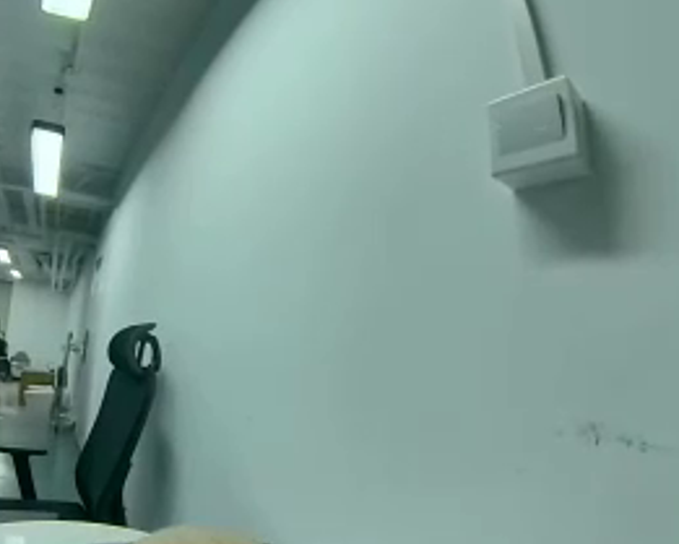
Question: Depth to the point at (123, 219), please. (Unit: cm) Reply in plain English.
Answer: Seen from the camera, the point at (123, 219) lies at a depth of 251.8 centimetres.

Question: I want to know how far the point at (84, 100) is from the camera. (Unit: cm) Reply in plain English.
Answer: The point at (84, 100) has a depth from the camera of 220.0 centimetres.

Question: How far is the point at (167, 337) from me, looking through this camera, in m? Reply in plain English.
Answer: The camera sees the point at (167, 337) at a depth of 1.226 metres.

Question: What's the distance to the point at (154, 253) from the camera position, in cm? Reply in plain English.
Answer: Relative to the camera, the point at (154, 253) sits at a depth of 160.1 centimetres.

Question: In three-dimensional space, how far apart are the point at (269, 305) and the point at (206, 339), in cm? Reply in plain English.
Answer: The point at (269, 305) and the point at (206, 339) are 30.6 centimetres apart.

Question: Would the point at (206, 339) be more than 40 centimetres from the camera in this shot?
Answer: Yep.

